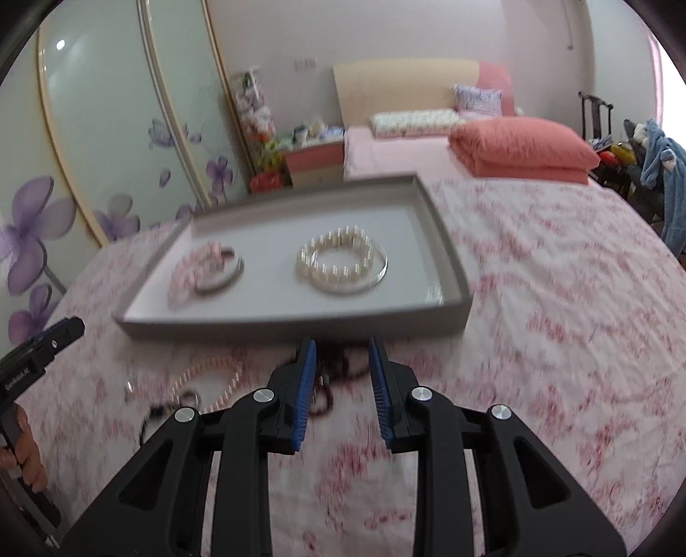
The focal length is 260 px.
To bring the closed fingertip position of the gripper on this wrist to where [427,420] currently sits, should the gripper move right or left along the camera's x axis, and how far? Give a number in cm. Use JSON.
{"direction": "right", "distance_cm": 2.3}

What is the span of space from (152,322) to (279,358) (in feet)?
0.395

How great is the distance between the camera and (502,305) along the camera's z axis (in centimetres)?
17.7

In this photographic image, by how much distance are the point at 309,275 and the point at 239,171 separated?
2.122 metres

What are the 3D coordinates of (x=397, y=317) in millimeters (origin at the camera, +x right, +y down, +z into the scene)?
(33, 23, 155)

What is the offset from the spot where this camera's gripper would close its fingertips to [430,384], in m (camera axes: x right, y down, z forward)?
(0.053, 0.030, 0.018)

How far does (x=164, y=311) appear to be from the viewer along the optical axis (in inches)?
9.51

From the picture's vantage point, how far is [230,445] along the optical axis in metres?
0.054

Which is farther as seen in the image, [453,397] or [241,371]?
[241,371]

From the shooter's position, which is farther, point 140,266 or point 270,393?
point 140,266

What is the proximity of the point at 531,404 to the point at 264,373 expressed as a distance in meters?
0.181

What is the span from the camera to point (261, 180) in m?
1.935

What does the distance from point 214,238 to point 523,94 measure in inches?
106.38

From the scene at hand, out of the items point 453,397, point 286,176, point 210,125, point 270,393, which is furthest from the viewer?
point 286,176

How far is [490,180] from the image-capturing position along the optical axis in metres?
0.335

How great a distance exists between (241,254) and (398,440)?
10.67 inches

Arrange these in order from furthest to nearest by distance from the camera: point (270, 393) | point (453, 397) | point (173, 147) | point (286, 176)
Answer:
point (286, 176) > point (173, 147) > point (453, 397) > point (270, 393)

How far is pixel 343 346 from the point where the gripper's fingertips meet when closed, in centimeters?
5.0

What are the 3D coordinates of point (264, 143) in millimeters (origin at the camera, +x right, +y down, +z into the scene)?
(-636, -1096, 1896)

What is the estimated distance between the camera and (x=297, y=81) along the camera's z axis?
1.688 m

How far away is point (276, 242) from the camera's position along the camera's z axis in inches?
11.52

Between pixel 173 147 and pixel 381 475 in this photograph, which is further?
pixel 173 147

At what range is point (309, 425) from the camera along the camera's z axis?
0.141m

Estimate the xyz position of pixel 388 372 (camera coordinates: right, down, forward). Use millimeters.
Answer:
(16, 34, 90)

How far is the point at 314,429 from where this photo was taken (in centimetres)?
13.9

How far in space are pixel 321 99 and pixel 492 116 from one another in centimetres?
138.4

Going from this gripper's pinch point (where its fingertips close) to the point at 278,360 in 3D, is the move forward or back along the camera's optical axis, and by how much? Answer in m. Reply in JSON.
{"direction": "forward", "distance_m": 0.051}
